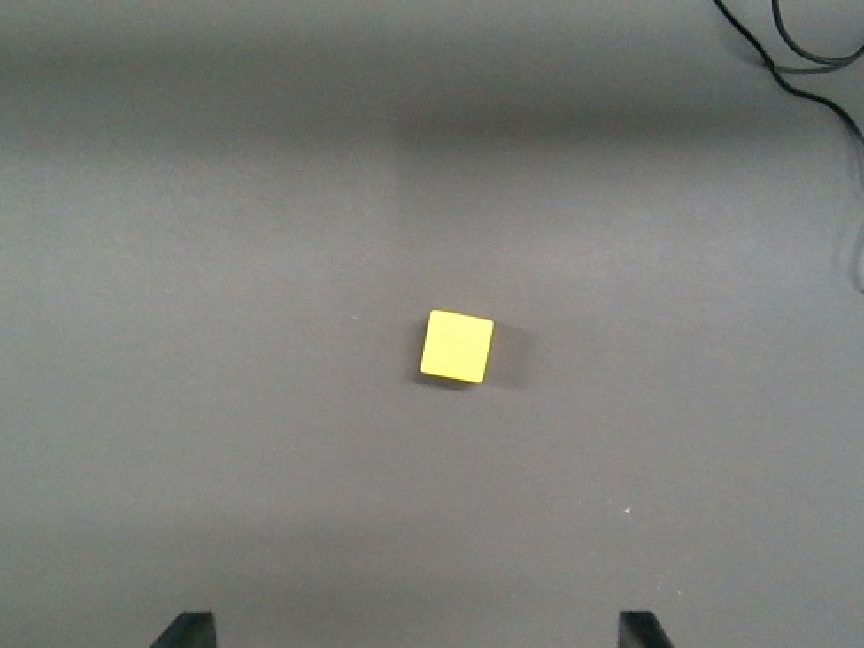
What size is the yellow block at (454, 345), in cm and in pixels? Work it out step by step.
Real size ≈ 5.0 cm
Edges: (424, 340), (487, 352)
Apparent size = √((487 − 424)² + (352 − 340)²) = 64 px
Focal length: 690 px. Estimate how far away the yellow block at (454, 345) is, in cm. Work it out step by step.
Distance = focal length × real size / apparent size = 690 × 5.0 / 64 = 53.9 cm
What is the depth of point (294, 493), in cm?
60.8
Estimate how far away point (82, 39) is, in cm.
58.6
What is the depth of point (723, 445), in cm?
58.1
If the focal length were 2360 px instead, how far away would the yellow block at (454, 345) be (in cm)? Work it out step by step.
Distance = focal length × real size / apparent size = 2360 × 5.0 / 64 = 184.4 cm
